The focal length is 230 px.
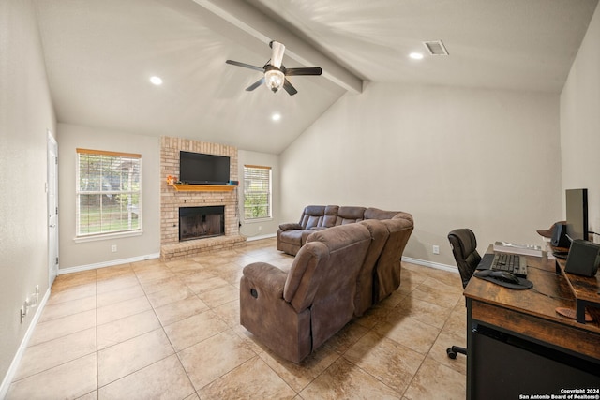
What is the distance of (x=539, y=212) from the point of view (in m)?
3.18

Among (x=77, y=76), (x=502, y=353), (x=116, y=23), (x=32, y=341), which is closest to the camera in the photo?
(x=502, y=353)

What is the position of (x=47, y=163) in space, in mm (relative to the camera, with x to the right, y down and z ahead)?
(-3274, -474, 3043)

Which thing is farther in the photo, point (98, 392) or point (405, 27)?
point (405, 27)

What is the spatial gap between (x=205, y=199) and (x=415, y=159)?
4.49 meters

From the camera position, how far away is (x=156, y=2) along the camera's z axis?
2.47m

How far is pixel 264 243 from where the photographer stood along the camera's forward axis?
19.9 feet

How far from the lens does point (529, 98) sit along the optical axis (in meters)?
3.15

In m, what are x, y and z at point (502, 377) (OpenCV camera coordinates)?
(1.04, 0.92, 1.21)

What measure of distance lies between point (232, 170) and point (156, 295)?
137 inches

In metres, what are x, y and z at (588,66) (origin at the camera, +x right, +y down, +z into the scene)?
(2.21, -1.02, 1.80)

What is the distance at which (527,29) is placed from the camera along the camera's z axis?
6.01 ft

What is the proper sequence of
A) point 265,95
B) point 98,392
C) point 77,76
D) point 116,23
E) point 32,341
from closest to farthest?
point 98,392
point 32,341
point 116,23
point 77,76
point 265,95

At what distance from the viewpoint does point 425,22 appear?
6.94 feet

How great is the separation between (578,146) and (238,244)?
5.55 meters

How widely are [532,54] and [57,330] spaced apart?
17.3 feet

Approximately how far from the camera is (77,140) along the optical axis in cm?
399

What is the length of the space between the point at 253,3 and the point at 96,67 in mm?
2294

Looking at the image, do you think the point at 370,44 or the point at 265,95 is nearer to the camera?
the point at 370,44

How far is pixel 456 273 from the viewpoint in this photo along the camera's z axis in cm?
381

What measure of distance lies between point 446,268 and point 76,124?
670 cm

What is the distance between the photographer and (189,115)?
447cm

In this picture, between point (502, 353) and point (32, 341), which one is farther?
point (32, 341)
